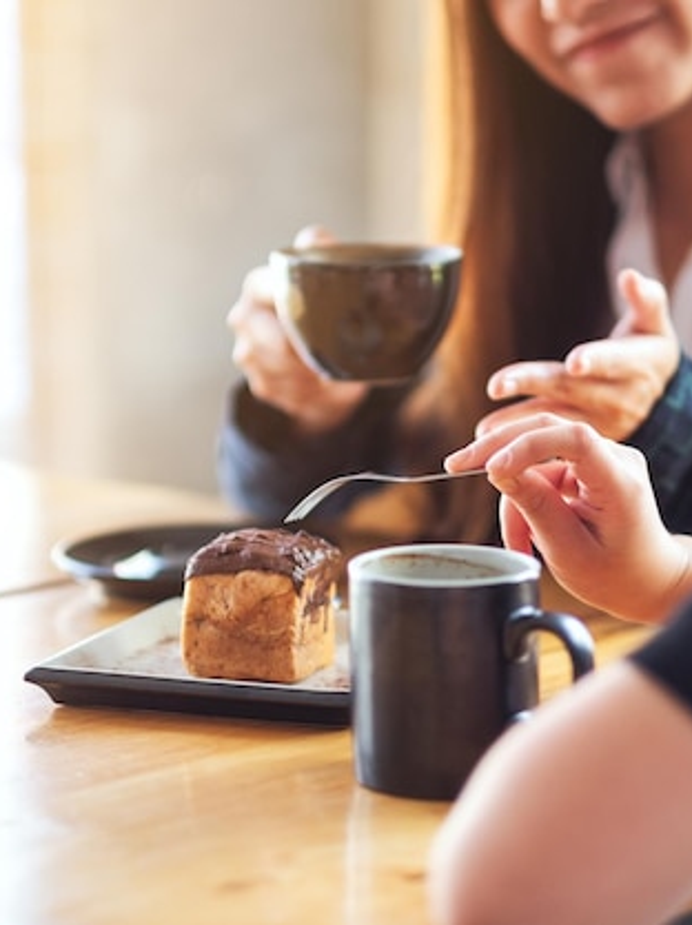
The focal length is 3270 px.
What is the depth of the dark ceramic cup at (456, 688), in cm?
124.6
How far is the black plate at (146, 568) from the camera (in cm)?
158.7
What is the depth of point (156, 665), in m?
1.346
